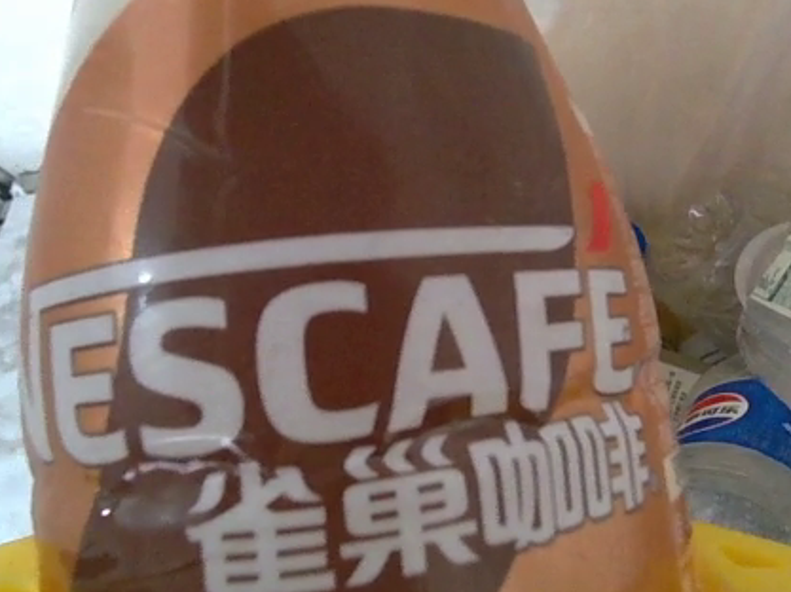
Told to pick the object farther right in the photo, which should the robot choose: the blue-labelled bottle @ (763, 425) or the brown-and-orange Nescafe bottle @ (355, 374)?
Answer: the blue-labelled bottle
If I draw an arrow from the gripper to the blue-labelled bottle @ (763, 425), does it point left or right?
Answer: right
